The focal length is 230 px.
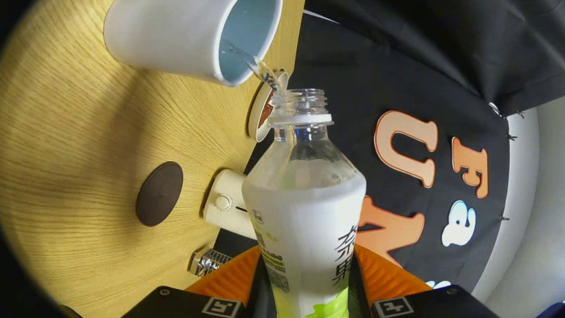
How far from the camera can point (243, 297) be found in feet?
0.268

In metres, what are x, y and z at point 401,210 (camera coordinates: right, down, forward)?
(0.427, 0.223, 0.718)

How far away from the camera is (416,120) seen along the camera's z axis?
2.720 feet

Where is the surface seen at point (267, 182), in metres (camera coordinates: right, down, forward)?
(-0.006, 0.011, 0.088)

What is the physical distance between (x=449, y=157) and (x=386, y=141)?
363 mm

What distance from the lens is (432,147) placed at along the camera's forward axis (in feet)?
2.648

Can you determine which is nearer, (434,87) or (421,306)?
(421,306)

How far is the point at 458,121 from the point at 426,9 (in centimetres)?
65.9

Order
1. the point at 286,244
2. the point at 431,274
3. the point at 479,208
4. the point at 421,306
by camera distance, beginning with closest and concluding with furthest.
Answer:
1. the point at 421,306
2. the point at 286,244
3. the point at 431,274
4. the point at 479,208

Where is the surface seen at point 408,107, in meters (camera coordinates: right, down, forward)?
(0.539, -0.257, 0.839)

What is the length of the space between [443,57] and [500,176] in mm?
887

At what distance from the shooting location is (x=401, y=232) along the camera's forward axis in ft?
2.283

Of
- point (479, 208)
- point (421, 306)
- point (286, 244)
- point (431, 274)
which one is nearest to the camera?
point (421, 306)

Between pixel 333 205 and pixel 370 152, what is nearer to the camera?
pixel 333 205

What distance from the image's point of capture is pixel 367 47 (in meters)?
0.884

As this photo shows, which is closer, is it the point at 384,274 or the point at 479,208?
the point at 384,274

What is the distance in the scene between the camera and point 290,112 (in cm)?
9.2

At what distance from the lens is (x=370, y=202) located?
0.713 metres

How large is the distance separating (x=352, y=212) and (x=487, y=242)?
1371 millimetres

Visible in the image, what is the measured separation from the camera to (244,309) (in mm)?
72

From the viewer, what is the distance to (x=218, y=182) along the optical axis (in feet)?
1.433

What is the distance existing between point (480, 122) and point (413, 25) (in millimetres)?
755
